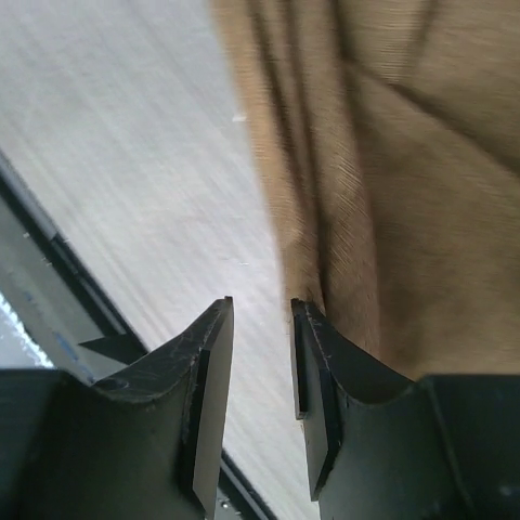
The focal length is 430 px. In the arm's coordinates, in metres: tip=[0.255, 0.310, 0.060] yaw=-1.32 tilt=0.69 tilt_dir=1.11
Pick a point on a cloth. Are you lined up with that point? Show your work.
Cloth: pixel (433, 138)
Where the gripper would land, going straight down: (319, 263)
Error right in the picture ≈ 0.040 m
Error up in the picture ≈ 0.058 m
Picture right, in the arm's axes = (cos(yaw), sin(yaw)) = (cos(-1.32), sin(-1.32)) = (0.248, -0.969)
Picture up, in the arm's axes = (-sin(yaw), cos(yaw)) = (0.969, 0.248)
Move = error right · picture right + error up · picture up = 0.040 · (0.248, -0.969) + 0.058 · (0.969, 0.248) = (0.066, -0.024) m
New position = tip + move = (0.255, 0.310) + (0.066, -0.024) = (0.321, 0.286) m
Length of the move = √(0.066² + (-0.024)²) = 0.070 m
Lined up (within 0.02 m)? 0.070 ≥ 0.02, so no
